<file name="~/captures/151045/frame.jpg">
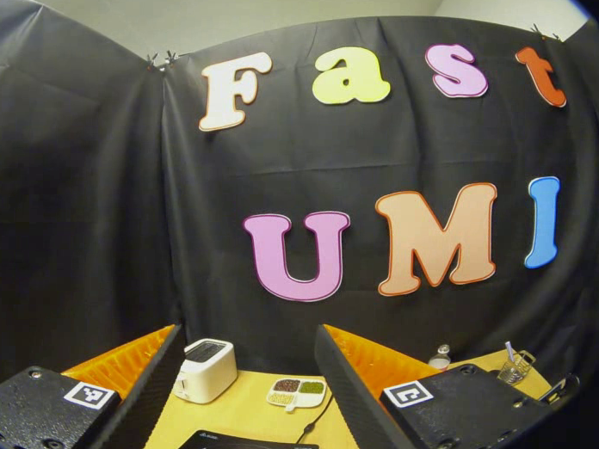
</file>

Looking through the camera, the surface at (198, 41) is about 89.4 centimeters away.
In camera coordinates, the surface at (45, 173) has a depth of 39.1 centimeters.
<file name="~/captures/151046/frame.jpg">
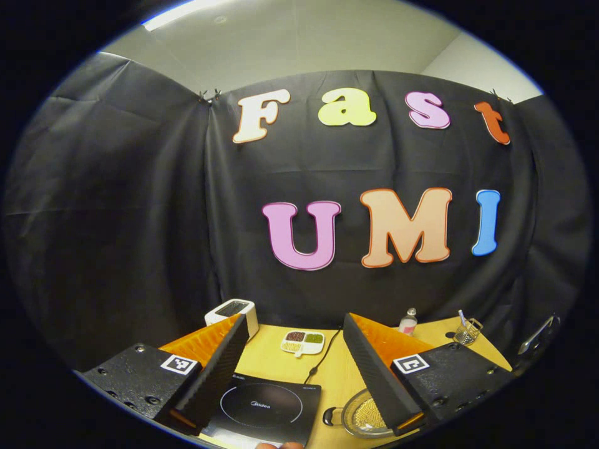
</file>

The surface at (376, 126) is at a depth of 57.4 centimeters.
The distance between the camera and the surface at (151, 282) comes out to 48.7 centimeters.
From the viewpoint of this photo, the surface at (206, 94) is 78.1 centimeters away.
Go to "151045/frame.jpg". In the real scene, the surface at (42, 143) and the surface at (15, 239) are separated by 25.0 centimeters, point to point.
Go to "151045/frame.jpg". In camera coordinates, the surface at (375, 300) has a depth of 69.6 centimeters.
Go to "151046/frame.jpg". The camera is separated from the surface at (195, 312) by 66.6 centimeters.
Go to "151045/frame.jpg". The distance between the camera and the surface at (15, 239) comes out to 31.8 centimeters.
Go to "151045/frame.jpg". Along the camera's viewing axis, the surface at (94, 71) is 49.2 centimeters out.
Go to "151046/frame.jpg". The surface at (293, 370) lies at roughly 47.0 centimeters from the camera.
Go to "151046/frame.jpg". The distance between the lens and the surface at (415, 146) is 54.3 centimeters.
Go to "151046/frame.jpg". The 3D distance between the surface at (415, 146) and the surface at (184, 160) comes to 86.2 centimeters.
